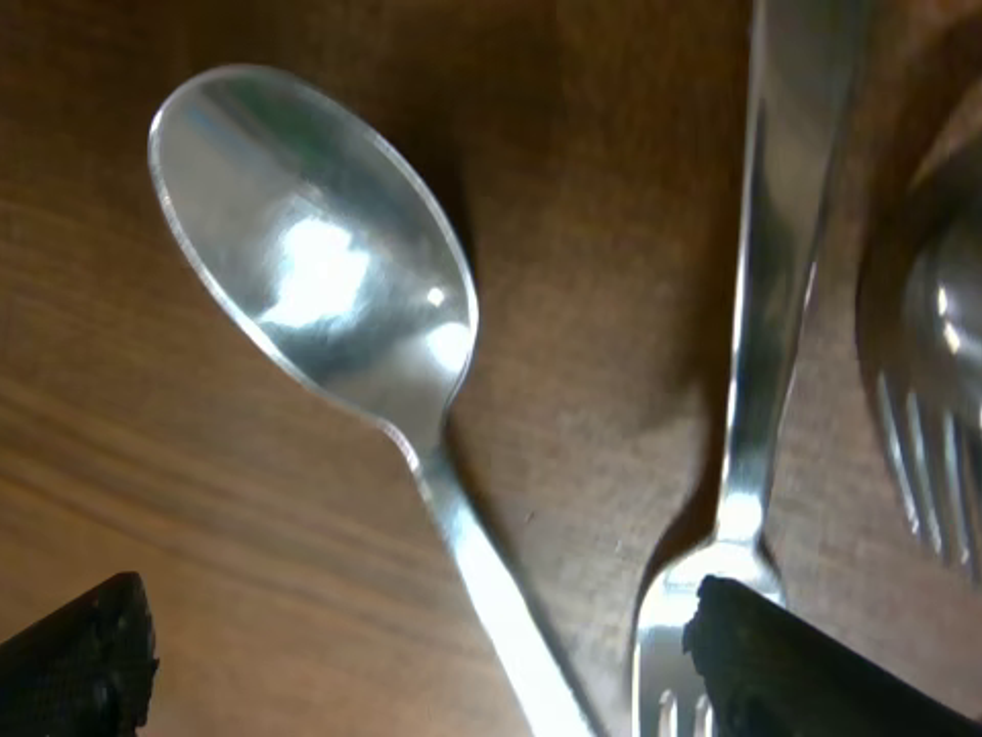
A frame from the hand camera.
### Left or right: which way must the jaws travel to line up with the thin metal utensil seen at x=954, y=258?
right

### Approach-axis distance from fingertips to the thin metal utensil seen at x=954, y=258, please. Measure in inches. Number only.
0.9

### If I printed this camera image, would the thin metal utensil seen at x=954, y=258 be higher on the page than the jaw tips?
yes

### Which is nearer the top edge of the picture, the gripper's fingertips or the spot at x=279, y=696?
the gripper's fingertips

